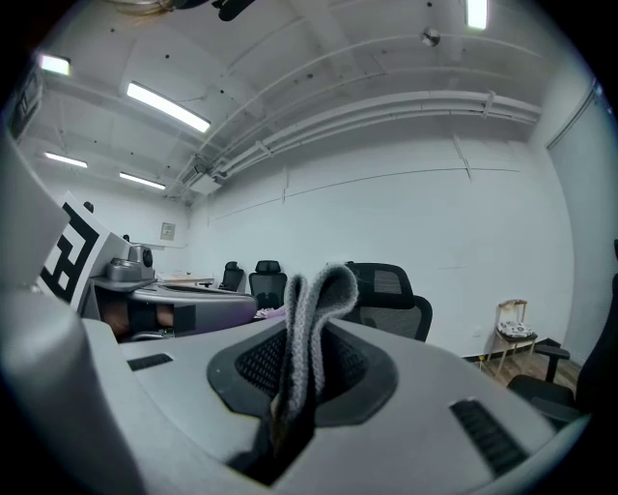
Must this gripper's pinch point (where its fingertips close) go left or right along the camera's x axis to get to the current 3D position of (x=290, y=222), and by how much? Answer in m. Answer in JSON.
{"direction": "left", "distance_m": 0.265}

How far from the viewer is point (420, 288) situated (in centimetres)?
120.4

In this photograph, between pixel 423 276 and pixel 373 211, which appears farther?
pixel 373 211

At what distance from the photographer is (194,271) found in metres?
3.412

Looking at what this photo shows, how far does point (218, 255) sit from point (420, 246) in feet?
11.262

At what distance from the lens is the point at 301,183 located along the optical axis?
2035 millimetres

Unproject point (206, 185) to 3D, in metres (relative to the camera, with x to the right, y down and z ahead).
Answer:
(-2.334, -1.369, 2.760)

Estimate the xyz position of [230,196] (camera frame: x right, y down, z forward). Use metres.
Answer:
(-1.745, -1.080, 2.903)

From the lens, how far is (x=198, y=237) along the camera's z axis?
346.6 centimetres

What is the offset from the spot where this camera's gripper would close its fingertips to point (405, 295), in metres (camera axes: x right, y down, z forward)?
(0.349, 0.125, 0.347)

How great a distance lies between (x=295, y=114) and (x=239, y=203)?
1.883 metres

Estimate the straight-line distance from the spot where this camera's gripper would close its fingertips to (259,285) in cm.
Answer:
192.0

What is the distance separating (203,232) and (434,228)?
4.584m

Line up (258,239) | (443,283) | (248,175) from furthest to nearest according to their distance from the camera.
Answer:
(248,175)
(258,239)
(443,283)

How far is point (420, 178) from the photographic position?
1.296m

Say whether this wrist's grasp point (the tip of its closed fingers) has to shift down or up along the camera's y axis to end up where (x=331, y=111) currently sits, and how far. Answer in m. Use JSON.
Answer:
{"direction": "up", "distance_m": 1.509}

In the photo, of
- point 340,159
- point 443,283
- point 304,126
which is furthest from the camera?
point 340,159

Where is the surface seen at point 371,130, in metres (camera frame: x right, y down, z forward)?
(0.855, -1.601, 1.620)

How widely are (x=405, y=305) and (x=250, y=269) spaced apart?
227.2 centimetres

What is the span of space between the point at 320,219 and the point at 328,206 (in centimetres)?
20.2

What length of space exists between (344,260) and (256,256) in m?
1.409

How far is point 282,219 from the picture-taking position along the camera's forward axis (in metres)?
2.106

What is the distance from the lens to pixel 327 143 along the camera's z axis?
6.297 ft

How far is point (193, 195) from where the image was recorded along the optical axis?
3.707m

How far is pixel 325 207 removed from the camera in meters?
1.795

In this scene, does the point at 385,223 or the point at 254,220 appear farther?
the point at 254,220
